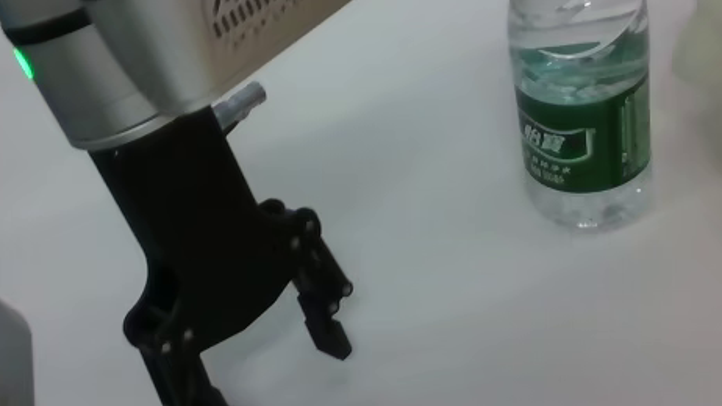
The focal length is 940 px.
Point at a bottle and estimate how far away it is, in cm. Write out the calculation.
Location: (575, 3)
Endpoints: (510, 40), (647, 38)
Span in pixels = √((647 - 510)² + (40 - 38)²) = 137 px
True span ≈ 5.7 cm
Depth = focal length × true span / span in pixels = 940 × 5.7 / 137 = 39.1 cm
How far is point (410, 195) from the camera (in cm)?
52.2
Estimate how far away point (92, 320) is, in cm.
51.0
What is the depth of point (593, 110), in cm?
42.1
